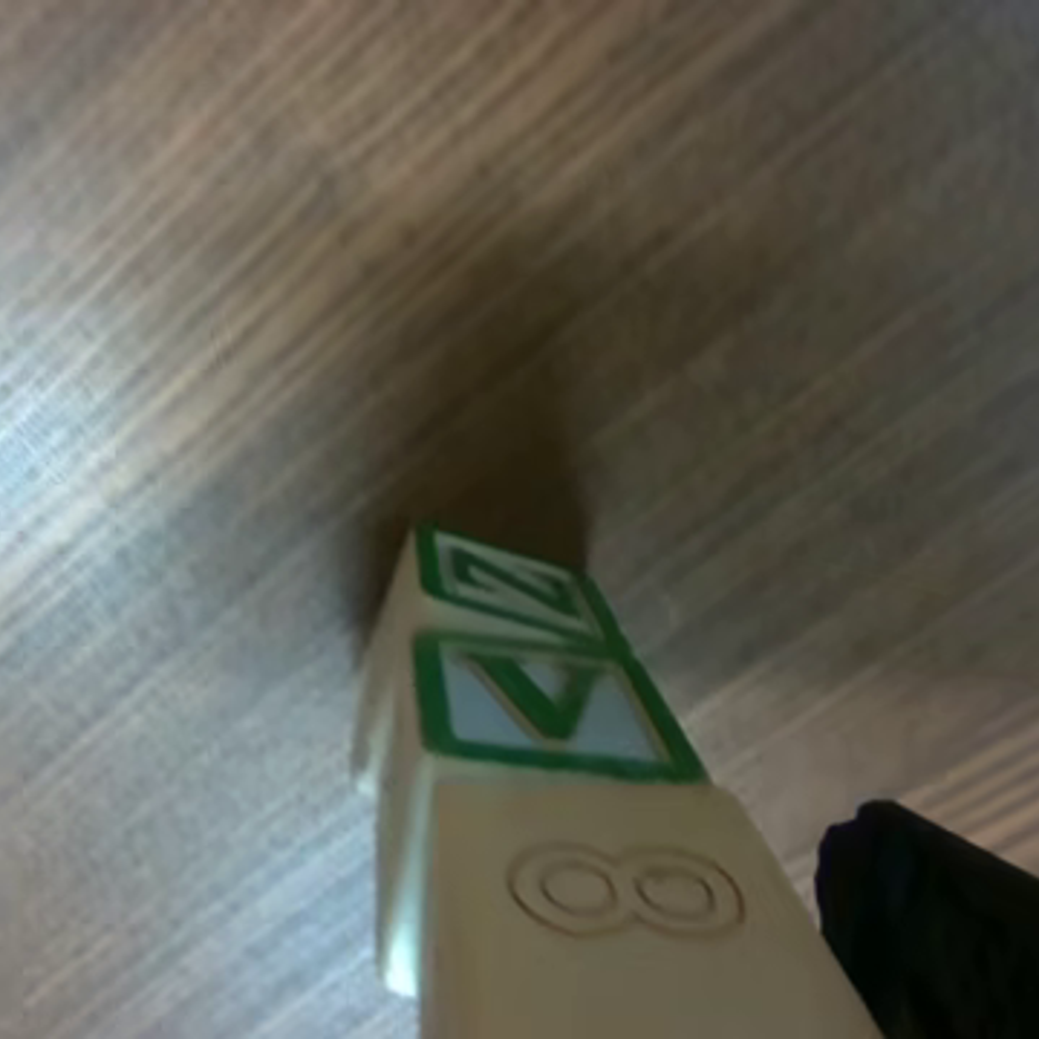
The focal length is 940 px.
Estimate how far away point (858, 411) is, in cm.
14.3
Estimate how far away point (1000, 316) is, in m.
0.14
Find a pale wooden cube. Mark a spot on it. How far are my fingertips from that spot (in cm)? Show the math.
Where the fingertips would meet: at (384, 853), depth ≈ 9.5 cm
Pale wooden cube: at (619, 924), depth ≈ 7.3 cm
Ahead = object depth − fingertip depth = 7.3 − 9.5 = -2.2 cm
Right of the fingertips ≈ 1.9 cm
Down from the fingertips ≈ -0.2 cm
Distance = √(ahead² + right² + down²) = √((-2.2)² + 1.9² + (-0.2)²) = 2.9 cm
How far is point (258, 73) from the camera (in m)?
0.13
